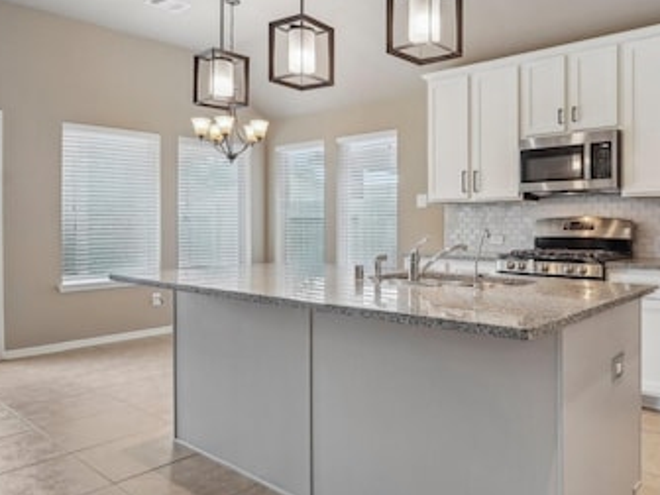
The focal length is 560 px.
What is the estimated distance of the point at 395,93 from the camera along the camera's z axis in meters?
5.56

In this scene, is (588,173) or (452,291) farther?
(588,173)

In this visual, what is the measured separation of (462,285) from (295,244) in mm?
4640

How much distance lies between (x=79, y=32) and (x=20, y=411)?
3404 mm

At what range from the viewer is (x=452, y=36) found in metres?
1.99

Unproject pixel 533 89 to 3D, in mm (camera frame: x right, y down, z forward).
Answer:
(1544, -1202, 3973)

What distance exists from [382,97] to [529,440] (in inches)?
181

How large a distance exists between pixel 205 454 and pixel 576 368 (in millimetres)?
2093

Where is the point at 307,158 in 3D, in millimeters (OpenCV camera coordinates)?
(-211, -1061, 6717)

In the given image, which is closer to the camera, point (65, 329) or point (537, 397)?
point (537, 397)

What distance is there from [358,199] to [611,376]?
14.6 feet

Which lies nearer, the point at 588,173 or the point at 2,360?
the point at 588,173

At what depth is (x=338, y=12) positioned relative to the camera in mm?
4595

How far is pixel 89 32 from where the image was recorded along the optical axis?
5.64 metres

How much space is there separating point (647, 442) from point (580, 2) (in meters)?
2.89

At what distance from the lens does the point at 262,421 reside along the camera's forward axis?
2.68 metres

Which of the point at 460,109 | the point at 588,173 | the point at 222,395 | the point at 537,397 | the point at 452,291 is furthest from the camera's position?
the point at 460,109

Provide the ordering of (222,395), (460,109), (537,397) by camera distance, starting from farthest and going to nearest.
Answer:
(460,109) > (222,395) > (537,397)

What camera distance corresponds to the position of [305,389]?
2.42 metres

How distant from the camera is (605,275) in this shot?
3.35m

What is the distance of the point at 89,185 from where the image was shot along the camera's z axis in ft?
18.9

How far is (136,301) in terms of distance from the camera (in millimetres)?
6076

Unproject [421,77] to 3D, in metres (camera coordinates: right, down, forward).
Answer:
(0.88, -1.61, 5.15)
